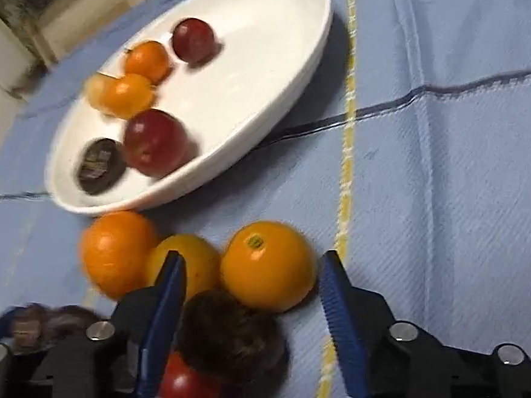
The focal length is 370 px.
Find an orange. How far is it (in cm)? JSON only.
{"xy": [267, 263], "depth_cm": 12.8}
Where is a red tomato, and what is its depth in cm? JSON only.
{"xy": [192, 394], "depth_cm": 11.9}
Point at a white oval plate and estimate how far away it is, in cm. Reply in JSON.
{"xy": [270, 17], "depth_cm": 29.0}
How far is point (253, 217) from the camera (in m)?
0.186
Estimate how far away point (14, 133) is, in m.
0.563
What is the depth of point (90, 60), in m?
0.548
